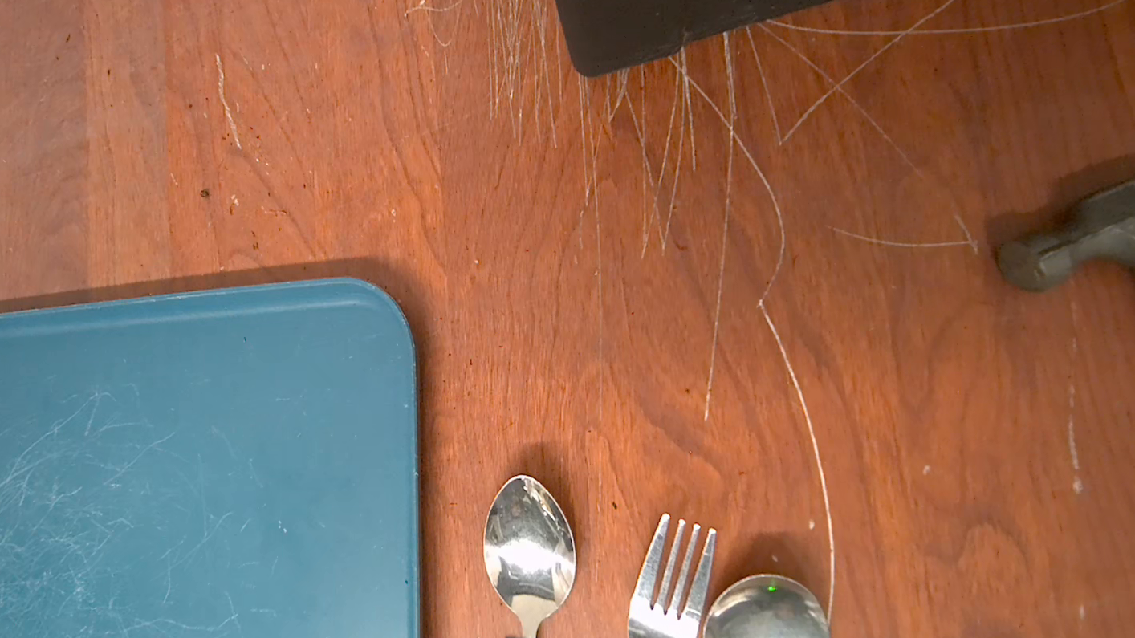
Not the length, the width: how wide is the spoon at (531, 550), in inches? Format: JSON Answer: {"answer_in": 1.4}
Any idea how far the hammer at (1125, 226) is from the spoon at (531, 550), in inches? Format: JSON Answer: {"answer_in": 7.7}
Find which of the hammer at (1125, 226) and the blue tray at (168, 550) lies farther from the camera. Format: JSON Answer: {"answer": "blue tray"}
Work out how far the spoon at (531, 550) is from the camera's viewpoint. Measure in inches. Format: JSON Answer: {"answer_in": 7.8}
